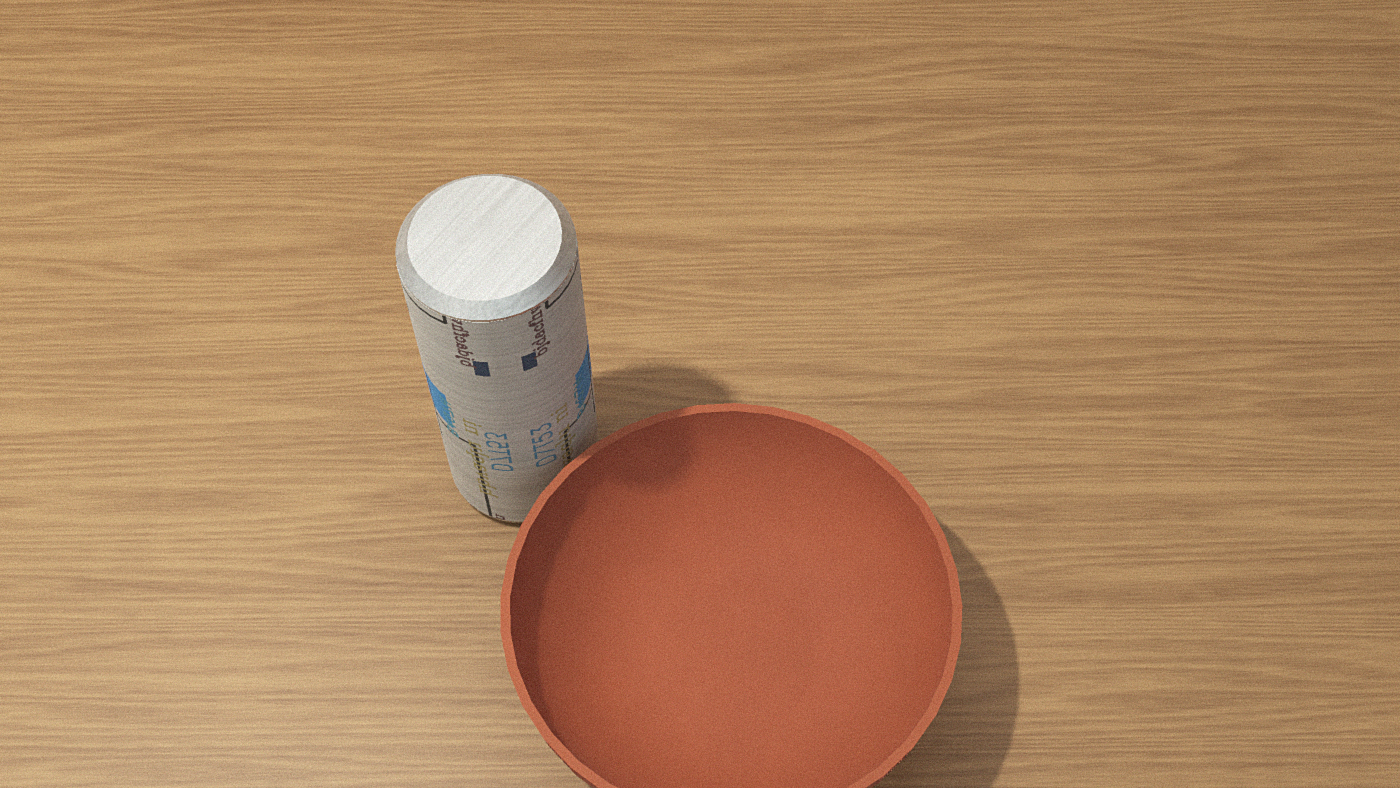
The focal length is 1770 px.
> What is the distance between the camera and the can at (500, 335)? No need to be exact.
Looks like 510 mm.
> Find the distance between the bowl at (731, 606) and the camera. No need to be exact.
The camera is 593 mm from the bowl at (731, 606).
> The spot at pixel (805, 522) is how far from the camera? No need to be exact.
599 mm from the camera.
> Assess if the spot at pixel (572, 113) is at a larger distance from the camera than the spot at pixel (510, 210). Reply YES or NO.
YES
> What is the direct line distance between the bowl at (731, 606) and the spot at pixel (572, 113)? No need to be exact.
Close to 227 mm.
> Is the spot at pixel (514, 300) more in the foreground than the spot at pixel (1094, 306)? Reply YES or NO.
YES
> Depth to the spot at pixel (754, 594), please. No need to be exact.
596 mm, roughly.
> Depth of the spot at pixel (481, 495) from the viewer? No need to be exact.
The camera is 600 mm from the spot at pixel (481, 495).
